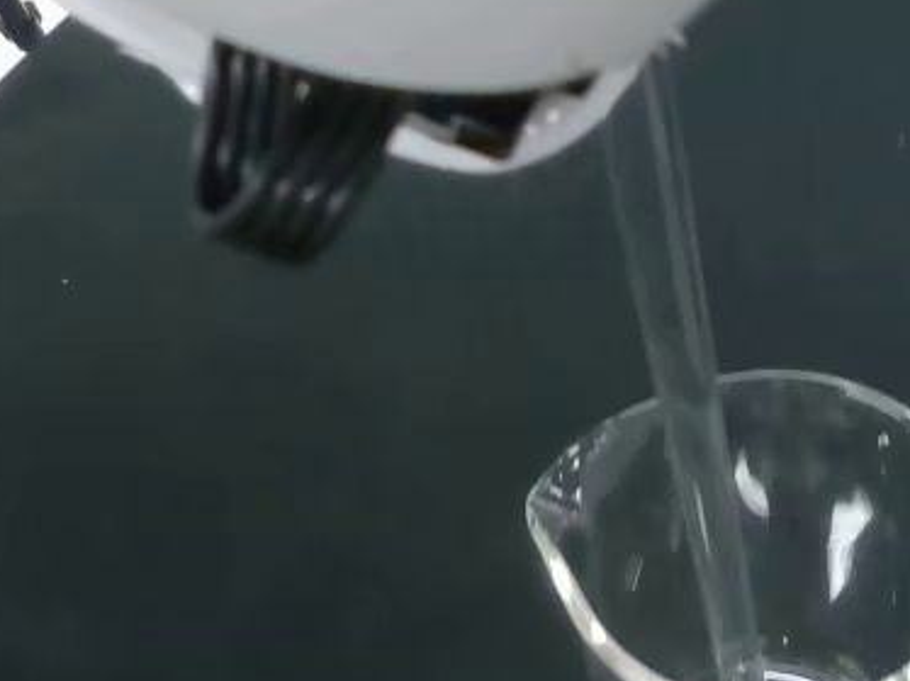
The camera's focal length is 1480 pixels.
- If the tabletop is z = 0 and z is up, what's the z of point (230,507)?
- ~0.0 cm
